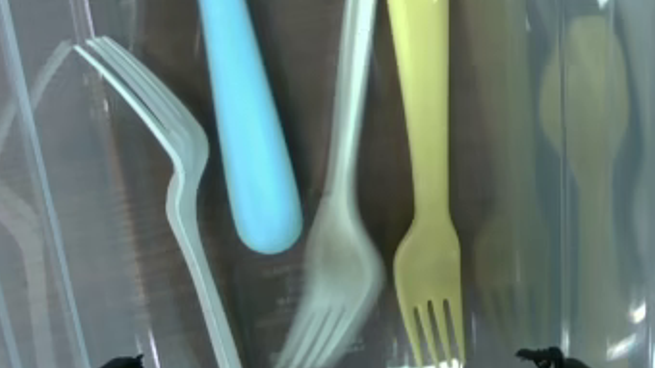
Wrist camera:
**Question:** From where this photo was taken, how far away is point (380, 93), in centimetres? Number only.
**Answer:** 21.4

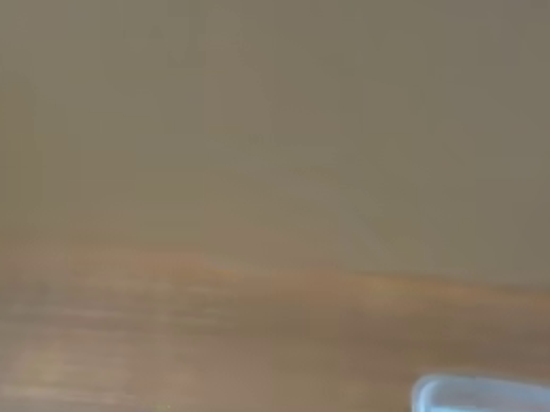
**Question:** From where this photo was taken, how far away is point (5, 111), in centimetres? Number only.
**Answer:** 62.9

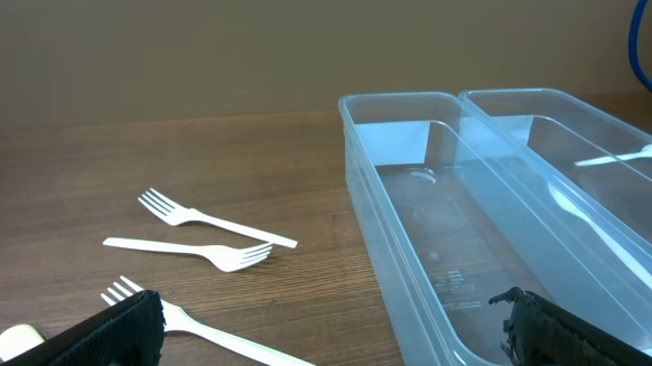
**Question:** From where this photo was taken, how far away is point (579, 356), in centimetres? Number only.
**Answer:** 6.7

